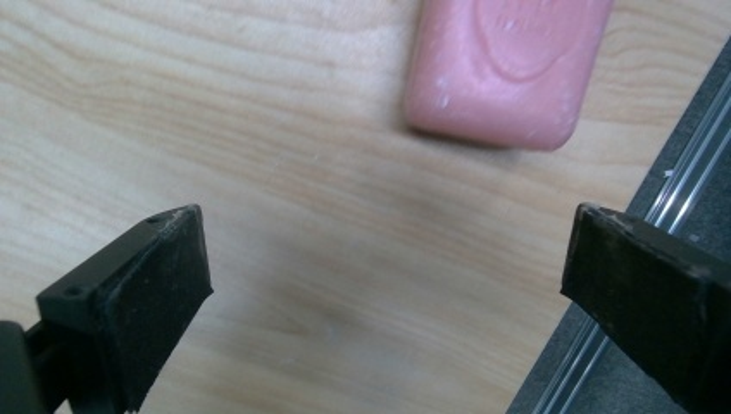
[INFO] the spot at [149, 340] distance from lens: 7 centimeters.
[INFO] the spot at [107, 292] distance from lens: 6 centimeters.
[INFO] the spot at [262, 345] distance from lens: 15 centimeters.
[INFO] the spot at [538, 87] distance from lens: 11 centimeters.
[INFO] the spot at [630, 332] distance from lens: 7 centimeters.
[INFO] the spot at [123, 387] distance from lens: 6 centimeters.
